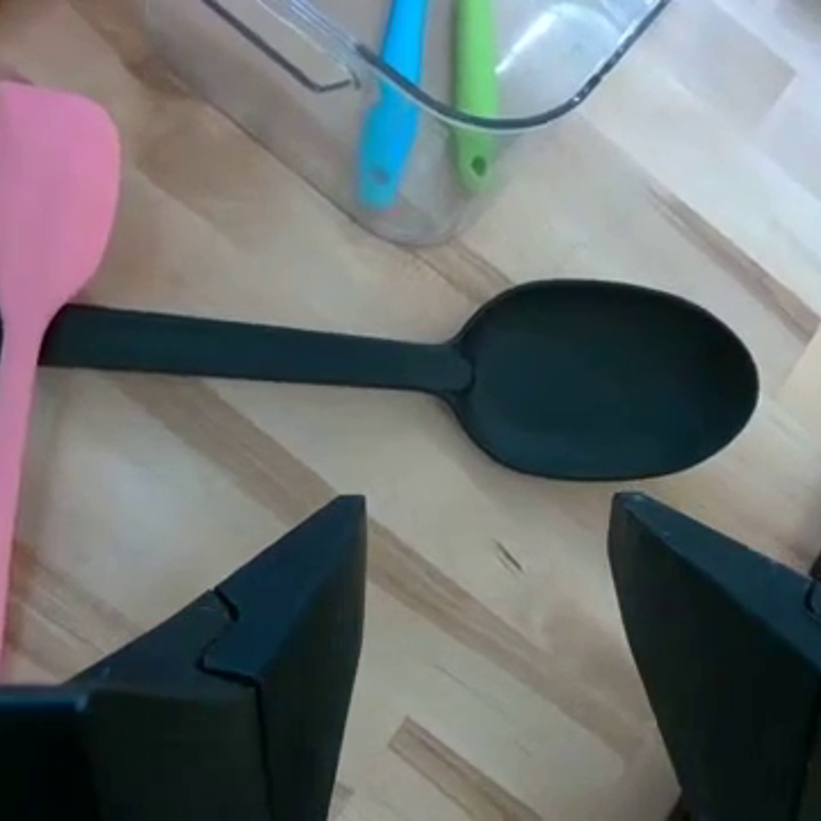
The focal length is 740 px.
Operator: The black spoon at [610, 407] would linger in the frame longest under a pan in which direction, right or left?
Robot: right
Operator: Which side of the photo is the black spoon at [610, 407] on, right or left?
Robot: right
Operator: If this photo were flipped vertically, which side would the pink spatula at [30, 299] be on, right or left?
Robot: left
